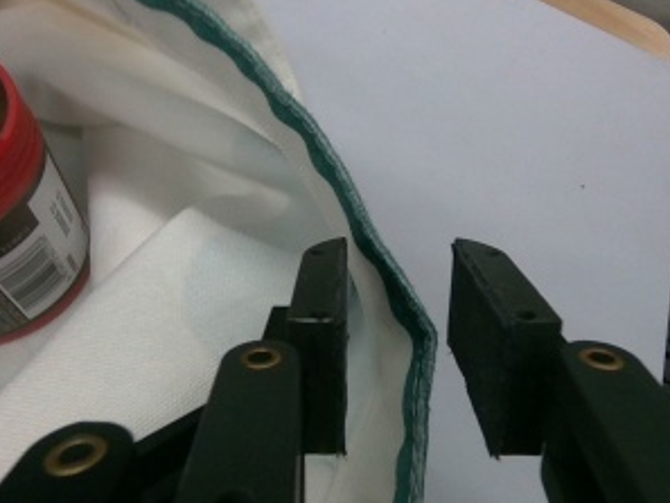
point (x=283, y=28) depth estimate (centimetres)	27.6
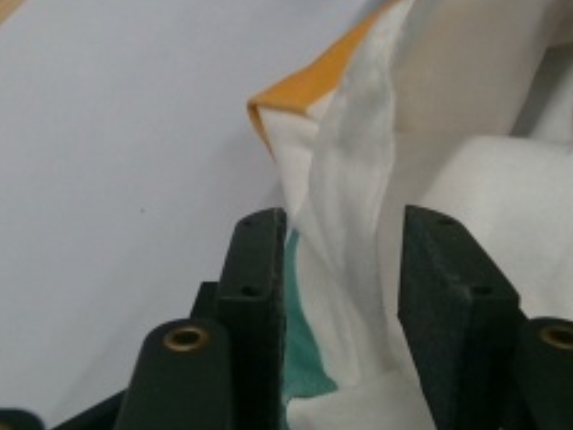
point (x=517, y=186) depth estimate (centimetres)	15.0
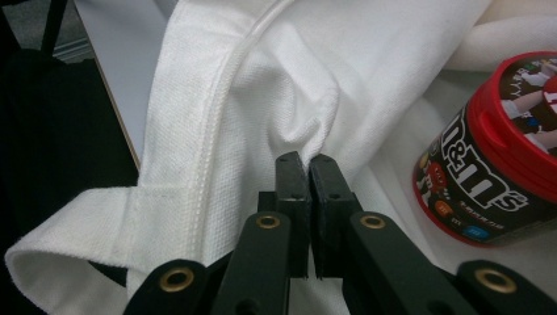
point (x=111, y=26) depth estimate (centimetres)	23.9
